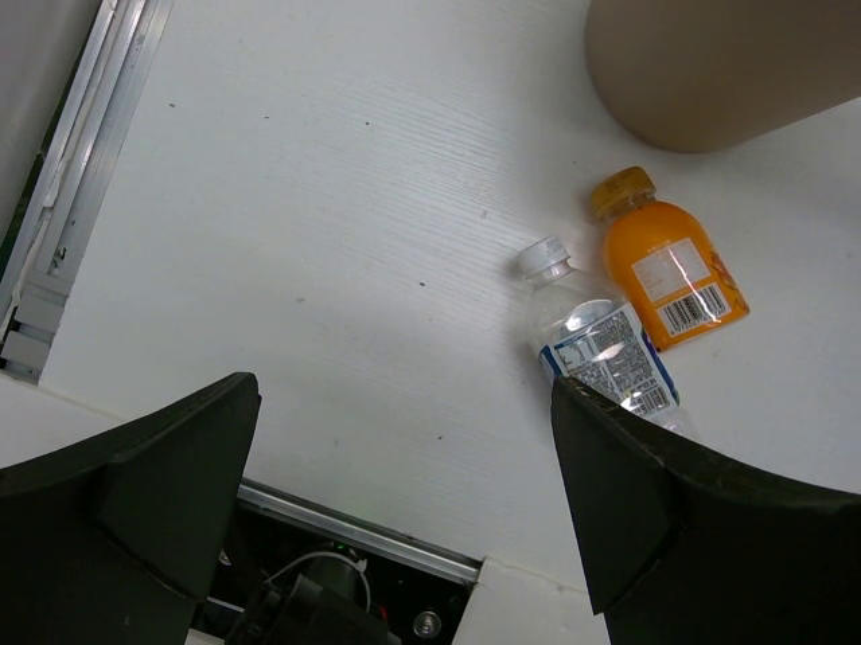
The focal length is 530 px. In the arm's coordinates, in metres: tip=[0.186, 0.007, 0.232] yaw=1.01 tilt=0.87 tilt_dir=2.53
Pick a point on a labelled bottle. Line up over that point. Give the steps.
Labelled bottle: at (587, 336)
Spot straight below the gripper: (396, 345)
Gap right in the image ≈ 0.113 m
Gap up in the image ≈ 0.008 m
Image right, in the arm's axes = (cos(yaw), sin(yaw)) = (cos(1.01), sin(1.01)) = (0.532, 0.847)
Image up, in the arm's axes = (-sin(yaw), cos(yaw)) = (-0.847, 0.532)
Move = gap right × image right + gap up × image up = 0.113 × (0.532, 0.847) + 0.008 × (-0.847, 0.532) = (0.053, 0.100) m
Target = tip + move = (0.186, 0.007) + (0.053, 0.100) = (0.239, 0.107) m
Distance to move = √(0.053² + 0.100²) = 0.113 m
Lined up before moving (within 0.02 m)? 0.113 ≥ 0.02, so no
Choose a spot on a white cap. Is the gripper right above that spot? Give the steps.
White cap: at (545, 254)
Spot straight below the gripper: (396, 345)
Gap right in the image ≈ 0.093 m
Gap up in the image ≈ 0.059 m
Image right, in the arm's axes = (cos(yaw), sin(yaw)) = (cos(1.01), sin(1.01)) = (0.532, 0.847)
Image up, in the arm's axes = (-sin(yaw), cos(yaw)) = (-0.847, 0.532)
Move = gap right × image right + gap up × image up = 0.093 × (0.532, 0.847) + 0.059 × (-0.847, 0.532) = (0.000, 0.110) m
Target = tip + move = (0.186, 0.007) + (0.000, 0.110) = (0.186, 0.117) m
Distance to move = √(0.000² + 0.110²) = 0.110 m
Lined up (within 0.02 m)? 0.110 ≥ 0.02, so no
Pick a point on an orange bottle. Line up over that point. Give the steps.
Orange bottle: at (662, 258)
Spot straight below the gripper: (396, 345)
Gap right in the image ≈ 0.159 m
Gap up in the image ≈ 0.055 m
Image right, in the arm's axes = (cos(yaw), sin(yaw)) = (cos(1.01), sin(1.01)) = (0.532, 0.847)
Image up, in the arm's axes = (-sin(yaw), cos(yaw)) = (-0.847, 0.532)
Move = gap right × image right + gap up × image up = 0.159 × (0.532, 0.847) + 0.055 × (-0.847, 0.532) = (0.038, 0.164) m
Target = tip + move = (0.186, 0.007) + (0.038, 0.164) = (0.224, 0.171) m
Distance to move = √(0.038² + 0.164²) = 0.168 m
Lined up before moving (within 0.02 m)? 0.168 ≥ 0.02, so no
